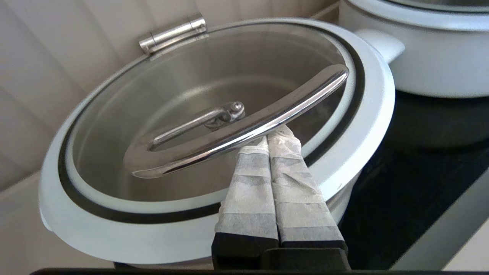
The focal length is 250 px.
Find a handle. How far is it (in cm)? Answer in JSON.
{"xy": [389, 46], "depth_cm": 32.1}
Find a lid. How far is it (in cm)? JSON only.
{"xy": [246, 66], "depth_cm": 37.4}
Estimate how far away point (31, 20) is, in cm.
32.6
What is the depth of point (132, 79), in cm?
35.2
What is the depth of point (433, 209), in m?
0.275
